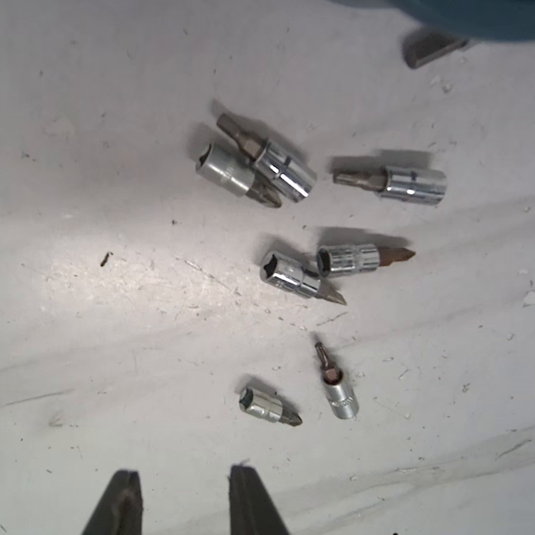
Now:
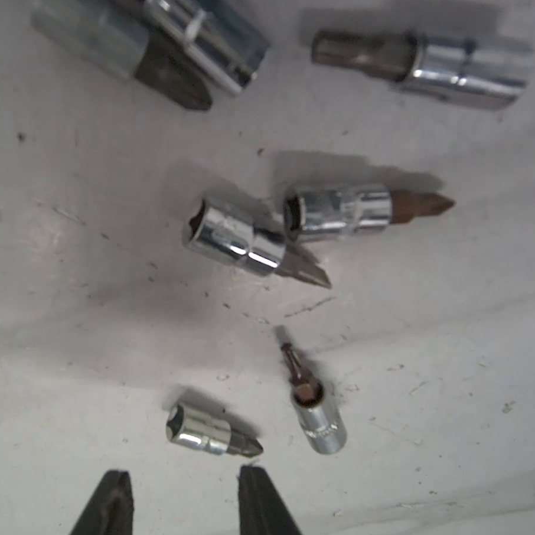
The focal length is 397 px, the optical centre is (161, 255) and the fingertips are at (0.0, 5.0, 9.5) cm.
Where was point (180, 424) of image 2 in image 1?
[250, 400]
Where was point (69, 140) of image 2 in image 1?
[199, 223]
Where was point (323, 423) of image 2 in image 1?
[343, 396]
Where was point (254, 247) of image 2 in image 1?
[302, 281]
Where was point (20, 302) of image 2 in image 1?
[156, 318]
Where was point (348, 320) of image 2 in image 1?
[356, 327]
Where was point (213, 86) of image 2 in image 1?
[284, 197]
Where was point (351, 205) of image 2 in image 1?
[357, 256]
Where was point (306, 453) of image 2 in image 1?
[330, 424]
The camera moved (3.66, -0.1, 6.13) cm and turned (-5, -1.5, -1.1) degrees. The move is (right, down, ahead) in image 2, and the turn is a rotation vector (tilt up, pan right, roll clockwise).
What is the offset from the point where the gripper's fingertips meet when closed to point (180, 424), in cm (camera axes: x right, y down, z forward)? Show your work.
Match in image 1: (250, 400)
Lens distortion: small
With the camera's turn undone = (250, 400) rotated by (5, 1.5, 1.1) degrees = (256, 364)
Shift in x = 256 - 180 = 76 px
Pixels from centre = 256 - 161 = 95 px
Depth = (focal length * move right - pixels from centre * move ahead) / shift = (397 * 3.66 - 95 * 6.13) / 76 = (1453.02 - 582.35) / 76 = 870.67 / 76 = 11.5 cm
Right of the camera: about 0.5 cm
Down from the camera: about 4.6 cm
From the fingertips = (right, down, depth) - fingertips = (0.5, 4.6, 11.5) - (0.0, 5.0, 9.5) = (0.5, -0.4, 2.0) cm
Between the fingers? no
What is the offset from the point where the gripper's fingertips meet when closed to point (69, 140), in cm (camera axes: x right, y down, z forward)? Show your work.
Match in image 1: (199, 223)
Lens distortion: small
With the camera's turn undone = (199, 223) rotated by (5, 1.5, 1.1) degrees = (211, 188)
Shift in x = 211 - 69 = 142 px
Pixels from centre = 211 - 161 = 50 px
Depth = (focal length * move right - pixels from centre * move ahead) / shift = (397 * 3.66 - 50 * 6.13) / 142 = (1453.02 - 306.5) / 142 = 1146.52 / 142 = 8.1 cm
Right of the camera = (x - centre x) * depth / focal length = (69 - 161) * 8.1 / 397 = -1.9 cm
Down from the camera = (y - centre y) * depth / focal length = (140 - 255) * 8.1 / 397 = -2.3 cm
From the fingertips = (right, down, depth) - fingertips = (-1.9, -2.3, 8.1) - (0.0, 5.0, 9.5) = (-1.9, -7.3, -1.4) cm
Between the fingers? no
